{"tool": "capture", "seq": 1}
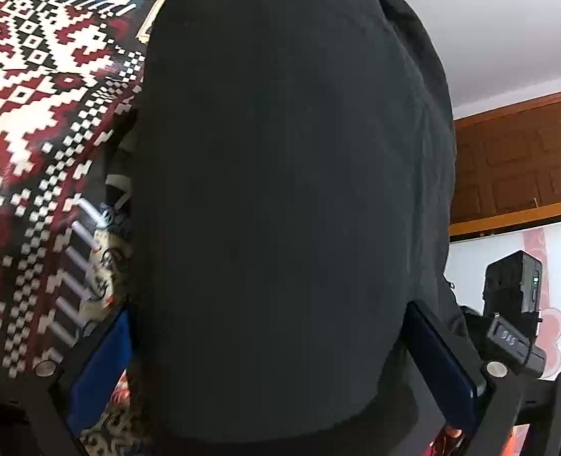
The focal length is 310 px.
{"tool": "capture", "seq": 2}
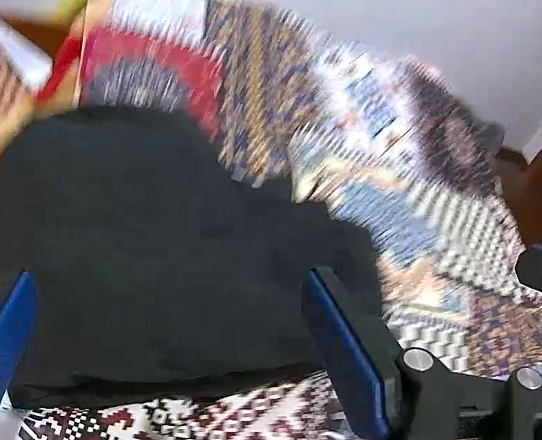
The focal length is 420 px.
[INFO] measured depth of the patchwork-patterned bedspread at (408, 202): 0.513 metres.
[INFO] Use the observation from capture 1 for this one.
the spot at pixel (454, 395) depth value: 0.067 metres.
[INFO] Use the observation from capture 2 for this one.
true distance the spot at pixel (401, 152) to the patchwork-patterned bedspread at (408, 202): 0.134 metres.
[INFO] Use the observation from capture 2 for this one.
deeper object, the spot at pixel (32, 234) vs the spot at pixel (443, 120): The spot at pixel (443, 120).
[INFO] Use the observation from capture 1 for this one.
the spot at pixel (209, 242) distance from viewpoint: 0.084 metres.
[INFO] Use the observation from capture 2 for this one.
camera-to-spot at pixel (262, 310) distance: 0.245 metres.
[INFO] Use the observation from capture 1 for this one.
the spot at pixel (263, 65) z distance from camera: 0.085 metres.
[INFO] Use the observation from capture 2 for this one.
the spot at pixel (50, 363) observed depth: 0.197 metres.
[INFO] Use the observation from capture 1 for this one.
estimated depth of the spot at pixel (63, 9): 0.110 metres.
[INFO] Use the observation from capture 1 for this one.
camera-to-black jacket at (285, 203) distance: 0.085 metres.
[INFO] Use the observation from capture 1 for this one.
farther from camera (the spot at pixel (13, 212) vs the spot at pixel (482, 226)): The spot at pixel (482, 226).
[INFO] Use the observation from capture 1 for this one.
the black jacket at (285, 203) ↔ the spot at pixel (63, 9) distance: 0.174 metres.
